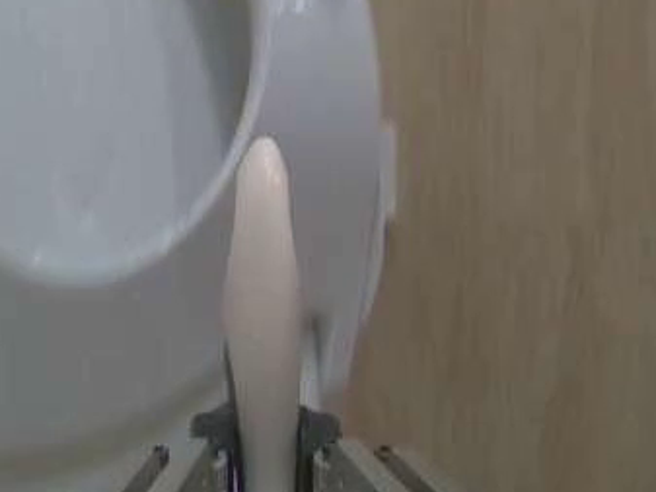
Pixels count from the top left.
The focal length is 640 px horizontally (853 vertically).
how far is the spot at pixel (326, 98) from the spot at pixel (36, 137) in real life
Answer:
About 163 mm
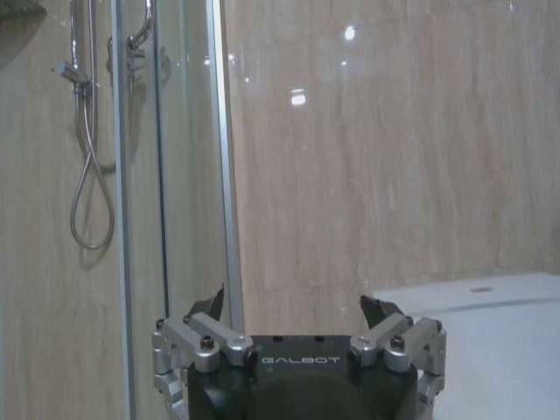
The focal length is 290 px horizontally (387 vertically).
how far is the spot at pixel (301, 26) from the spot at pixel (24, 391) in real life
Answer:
About 1244 mm
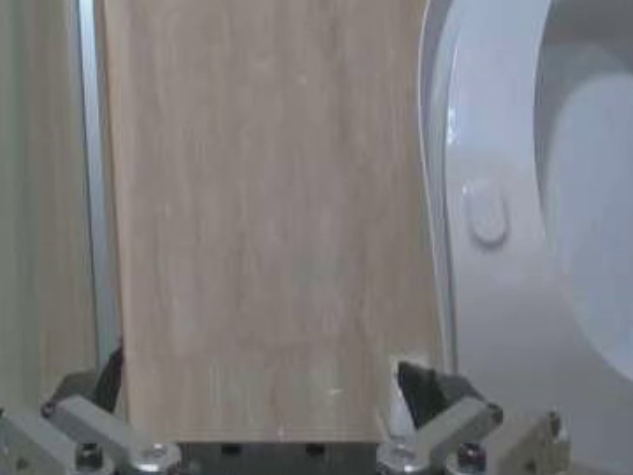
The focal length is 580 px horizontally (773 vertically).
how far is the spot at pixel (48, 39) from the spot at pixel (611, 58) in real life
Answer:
About 673 mm
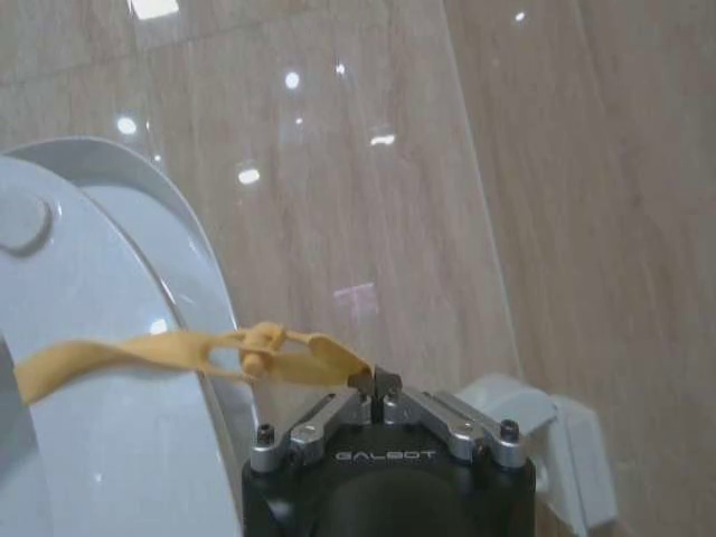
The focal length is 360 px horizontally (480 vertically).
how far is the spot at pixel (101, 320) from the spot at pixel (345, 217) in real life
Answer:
About 438 mm
